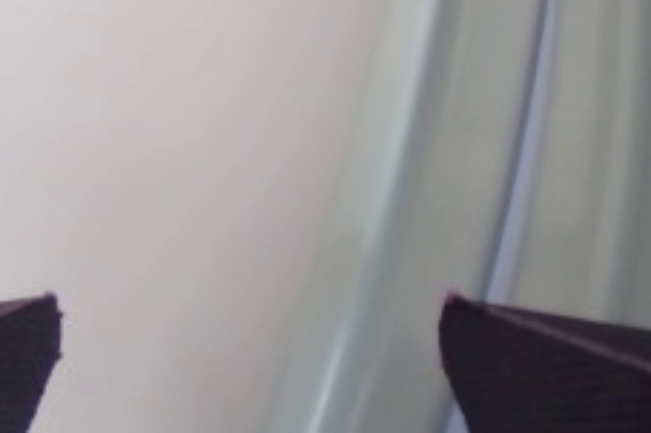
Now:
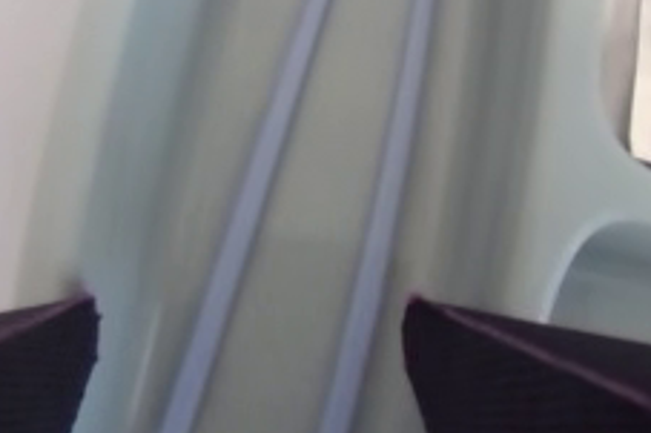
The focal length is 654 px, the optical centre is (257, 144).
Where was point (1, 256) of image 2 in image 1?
[203, 313]
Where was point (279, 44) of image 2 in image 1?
[474, 133]
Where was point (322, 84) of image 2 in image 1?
[510, 172]
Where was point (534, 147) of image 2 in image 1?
out of view
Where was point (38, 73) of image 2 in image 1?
[246, 140]
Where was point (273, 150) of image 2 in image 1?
[470, 228]
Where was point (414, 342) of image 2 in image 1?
on the gripper
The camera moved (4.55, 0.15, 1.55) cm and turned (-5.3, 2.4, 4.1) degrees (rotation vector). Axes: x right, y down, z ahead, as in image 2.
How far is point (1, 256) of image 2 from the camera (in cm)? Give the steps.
Match in image 1: (203, 313)
Lens distortion: too large to triangulate
Estimated depth ~ 15.3 cm
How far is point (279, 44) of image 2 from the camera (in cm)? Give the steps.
Match in image 1: (474, 133)
Lens distortion: too large to triangulate
Estimated depth ~ 15.7 cm
